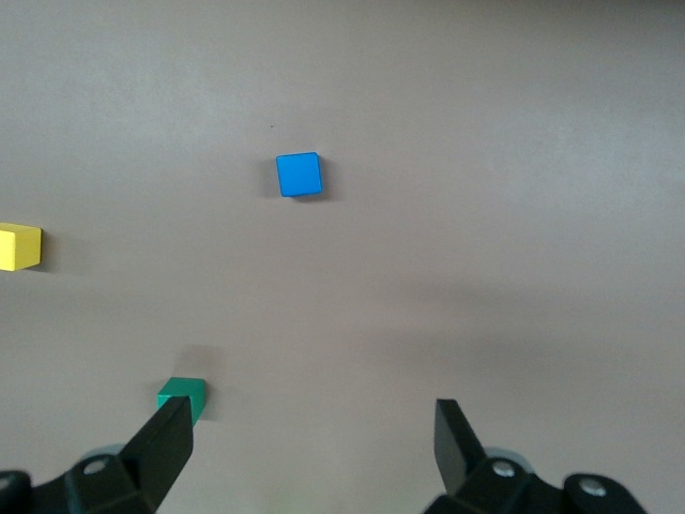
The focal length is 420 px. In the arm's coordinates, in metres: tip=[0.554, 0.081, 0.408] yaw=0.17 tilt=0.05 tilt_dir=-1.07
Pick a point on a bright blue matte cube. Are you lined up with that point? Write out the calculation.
Bright blue matte cube: at (298, 168)
Going straight down, the gripper lands at: (329, 253)
Gap right in the picture: about -0.035 m
Gap up in the picture: about 0.113 m
Picture right, in the arm's axes = (cos(yaw), sin(yaw)) = (cos(0.17), sin(0.17)) = (0.986, 0.169)
Picture up, in the arm's axes = (-sin(yaw), cos(yaw)) = (-0.169, 0.986)
Move = gap right * picture right + gap up * picture up = -0.035 * (0.986, 0.169) + 0.113 * (-0.169, 0.986) = (-0.054, 0.106) m
New position = tip + move = (0.554, 0.081) + (-0.054, 0.106) = (0.500, 0.187) m
Distance to move = sqrt((-0.054)^2 + 0.106^2) = 0.119 m
Lined up (within 0.02 m)? 0.119 >= 0.02, so no
